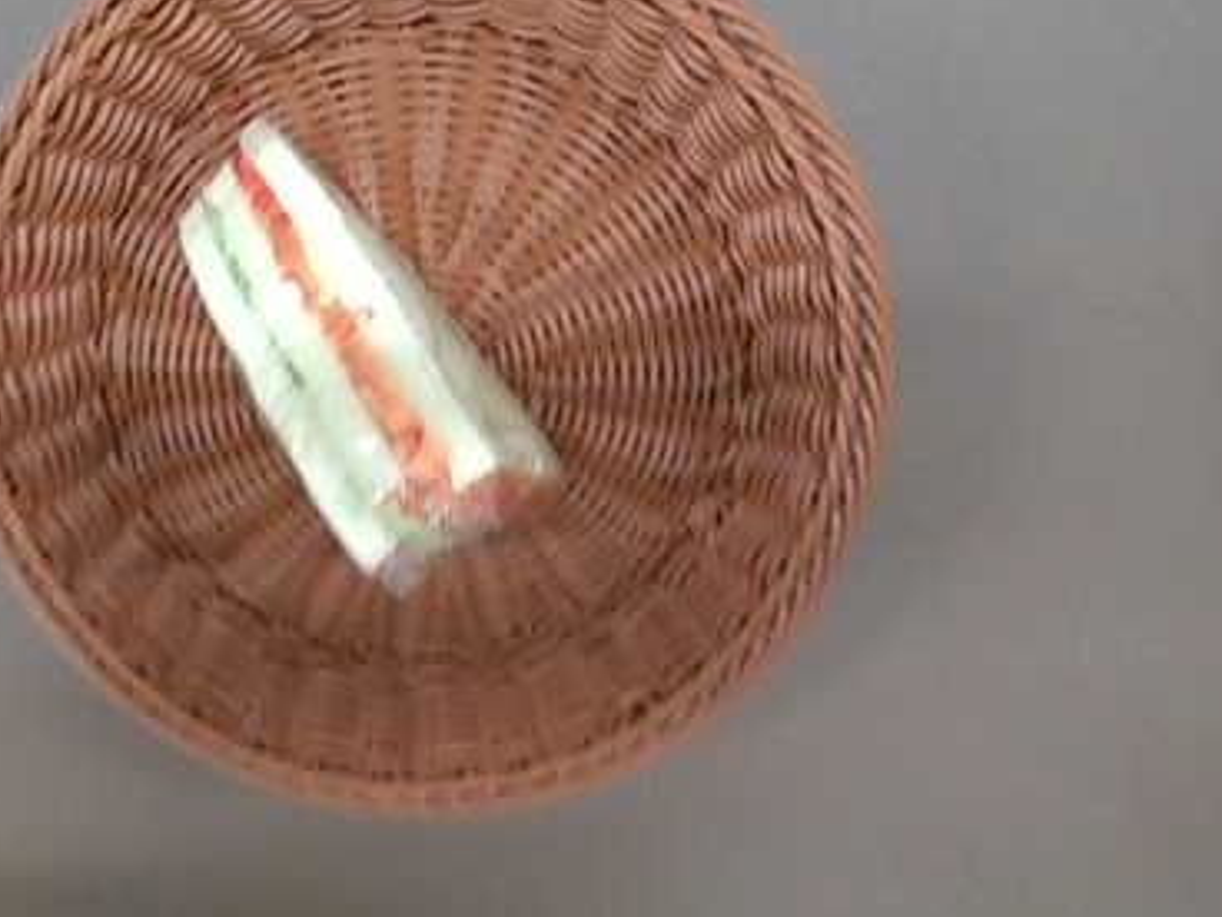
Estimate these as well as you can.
- Give me the depth of the sandwich at <363, 350>.
- ~35 cm
- Confirm or deny: the sandwich at <363, 350> is wider than 3 cm. Yes or no?
- yes
